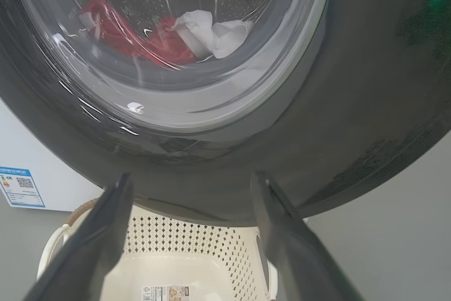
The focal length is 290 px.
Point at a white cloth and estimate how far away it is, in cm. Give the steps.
Position in the image: (209, 38)
Opposite edges: (174, 28), (242, 43)
Size in the image = sqrt((242 - 174)^2 + (43 - 28)^2) = 70 px
Real size ≈ 10.1 cm
Distance = focal length * real size / size in the image = 290 * 10.1 / 70 = 41.8 cm
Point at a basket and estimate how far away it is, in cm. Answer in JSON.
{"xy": [204, 258], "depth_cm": 54.9}
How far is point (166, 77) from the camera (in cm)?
40.7
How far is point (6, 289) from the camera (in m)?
0.48
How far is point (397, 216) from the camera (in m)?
0.68
